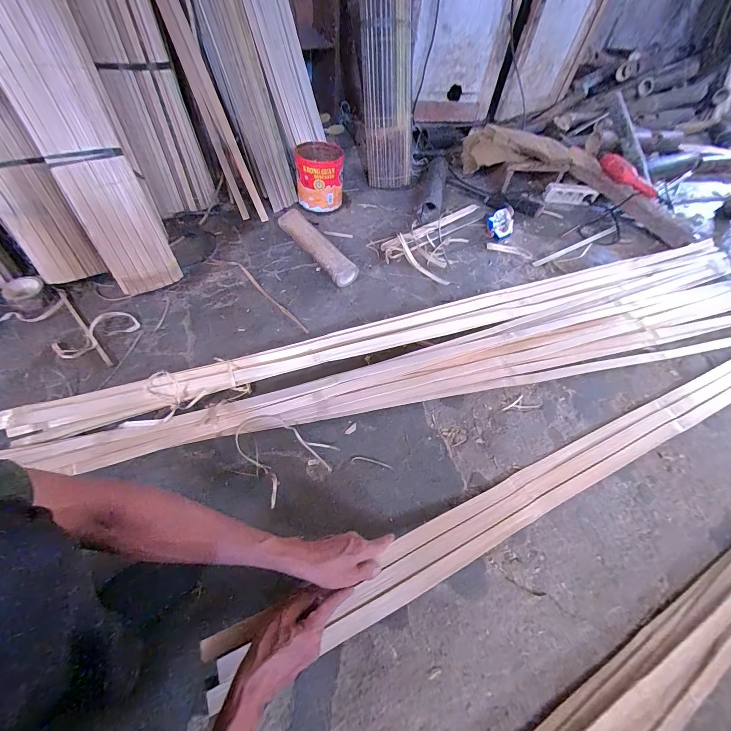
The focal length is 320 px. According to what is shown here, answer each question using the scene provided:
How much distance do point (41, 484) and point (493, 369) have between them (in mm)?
755

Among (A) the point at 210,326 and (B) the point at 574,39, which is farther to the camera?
(B) the point at 574,39

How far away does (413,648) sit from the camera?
1.483 ft

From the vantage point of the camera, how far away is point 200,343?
28.94 inches

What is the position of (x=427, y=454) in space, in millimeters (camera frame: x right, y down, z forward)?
(121, 173, 622)

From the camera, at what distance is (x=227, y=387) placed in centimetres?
64.6

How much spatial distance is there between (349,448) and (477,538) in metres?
0.27

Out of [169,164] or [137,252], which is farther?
[169,164]

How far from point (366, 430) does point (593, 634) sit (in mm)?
464

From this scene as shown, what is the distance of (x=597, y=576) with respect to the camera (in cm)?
52.3

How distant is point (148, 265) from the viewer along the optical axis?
2.544ft

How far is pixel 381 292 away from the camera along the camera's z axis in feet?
2.88

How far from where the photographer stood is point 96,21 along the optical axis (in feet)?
3.30

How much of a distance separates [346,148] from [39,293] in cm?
114.9

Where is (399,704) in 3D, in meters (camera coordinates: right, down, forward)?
(0.045, 0.446, 0.419)

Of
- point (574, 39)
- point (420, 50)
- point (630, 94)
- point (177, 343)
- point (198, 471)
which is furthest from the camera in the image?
point (630, 94)

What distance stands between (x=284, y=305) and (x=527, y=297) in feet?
2.16

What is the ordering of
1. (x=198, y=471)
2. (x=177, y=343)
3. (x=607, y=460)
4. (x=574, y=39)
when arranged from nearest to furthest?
(x=198, y=471) < (x=607, y=460) < (x=177, y=343) < (x=574, y=39)

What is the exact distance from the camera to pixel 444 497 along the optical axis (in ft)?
1.88

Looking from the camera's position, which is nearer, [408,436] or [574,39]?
[408,436]

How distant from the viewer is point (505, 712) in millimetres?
422

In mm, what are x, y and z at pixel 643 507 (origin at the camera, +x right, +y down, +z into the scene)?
(521, 267, 597)

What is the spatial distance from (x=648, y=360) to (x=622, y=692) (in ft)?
2.28
